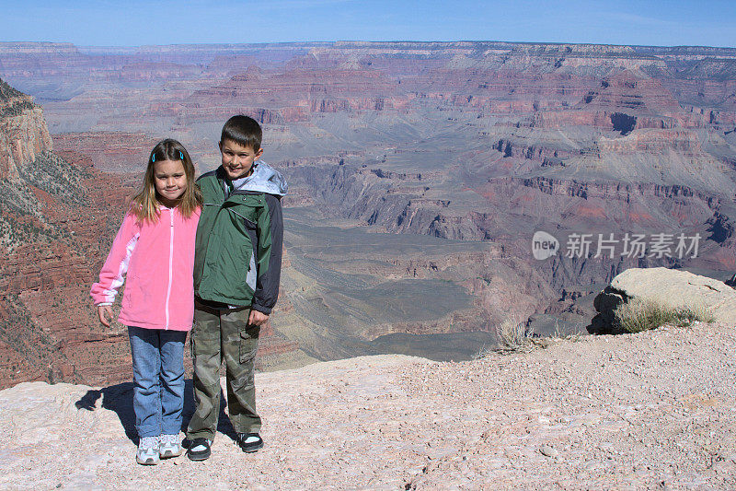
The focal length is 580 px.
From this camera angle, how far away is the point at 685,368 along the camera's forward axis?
20.4ft

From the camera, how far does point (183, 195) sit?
4.57 m

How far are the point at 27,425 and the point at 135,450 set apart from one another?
1.29 meters

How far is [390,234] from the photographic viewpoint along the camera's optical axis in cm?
7562

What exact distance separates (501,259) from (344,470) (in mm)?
64550

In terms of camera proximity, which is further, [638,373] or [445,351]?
[445,351]

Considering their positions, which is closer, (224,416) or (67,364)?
(224,416)

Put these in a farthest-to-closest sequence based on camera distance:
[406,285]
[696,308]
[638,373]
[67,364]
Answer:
[406,285] > [67,364] > [696,308] > [638,373]

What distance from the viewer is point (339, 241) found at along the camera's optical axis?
68.4m

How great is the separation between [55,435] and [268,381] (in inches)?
102

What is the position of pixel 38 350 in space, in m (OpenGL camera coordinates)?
(-9.97, -3.17, -17.44)

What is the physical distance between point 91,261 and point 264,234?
65.6ft

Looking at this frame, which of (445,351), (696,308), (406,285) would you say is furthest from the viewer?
(406,285)

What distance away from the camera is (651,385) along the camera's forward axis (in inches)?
229

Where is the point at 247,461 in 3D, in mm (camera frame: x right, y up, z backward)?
(-967, -1734, -4648)

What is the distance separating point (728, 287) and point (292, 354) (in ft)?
73.9

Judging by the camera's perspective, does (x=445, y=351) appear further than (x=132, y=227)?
Yes

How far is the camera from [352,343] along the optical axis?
36.2 m

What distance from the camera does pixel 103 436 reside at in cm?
506

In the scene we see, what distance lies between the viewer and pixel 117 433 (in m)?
5.12

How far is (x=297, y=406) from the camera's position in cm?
589

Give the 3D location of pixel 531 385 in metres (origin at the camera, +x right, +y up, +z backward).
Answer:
(1.74, -1.49, -6.13)

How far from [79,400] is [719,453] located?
5770mm
